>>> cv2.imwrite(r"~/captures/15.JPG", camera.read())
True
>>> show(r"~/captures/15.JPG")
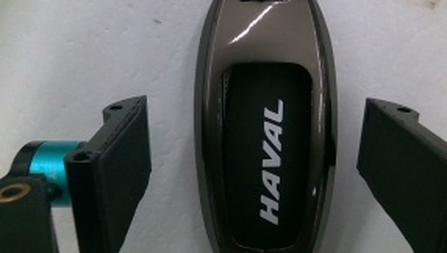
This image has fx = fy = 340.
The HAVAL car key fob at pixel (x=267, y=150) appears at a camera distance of 9.9 cm.
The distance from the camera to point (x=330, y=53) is 9.8 cm.
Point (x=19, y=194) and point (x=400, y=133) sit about 8.0 cm from each other.
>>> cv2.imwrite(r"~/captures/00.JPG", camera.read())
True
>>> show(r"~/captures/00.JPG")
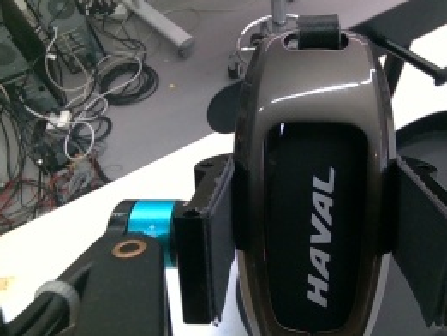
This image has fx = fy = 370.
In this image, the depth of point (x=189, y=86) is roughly 144.6 cm.
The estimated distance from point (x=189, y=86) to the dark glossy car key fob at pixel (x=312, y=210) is 140.9 cm.
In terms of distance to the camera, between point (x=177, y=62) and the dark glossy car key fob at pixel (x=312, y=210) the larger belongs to point (x=177, y=62).
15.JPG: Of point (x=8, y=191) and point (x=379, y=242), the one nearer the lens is point (x=8, y=191).
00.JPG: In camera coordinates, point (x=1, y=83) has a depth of 132.0 cm.
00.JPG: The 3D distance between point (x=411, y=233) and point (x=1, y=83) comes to 148.7 cm.
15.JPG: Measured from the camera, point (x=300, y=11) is 9.3 cm away.
